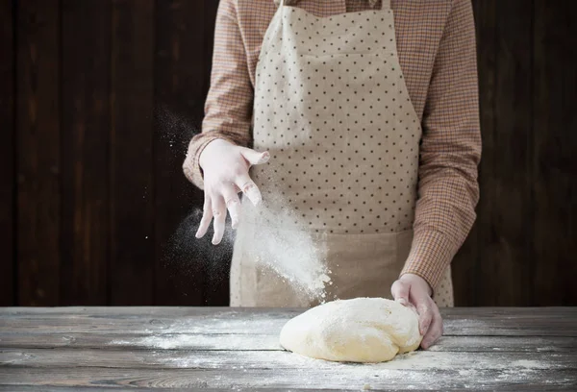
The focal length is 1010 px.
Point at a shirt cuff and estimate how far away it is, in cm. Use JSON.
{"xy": [430, 257], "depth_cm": 177.2}
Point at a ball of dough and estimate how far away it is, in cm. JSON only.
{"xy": [353, 330], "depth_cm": 153.3}
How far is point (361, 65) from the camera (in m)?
1.928
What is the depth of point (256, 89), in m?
1.967
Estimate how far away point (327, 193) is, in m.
1.928
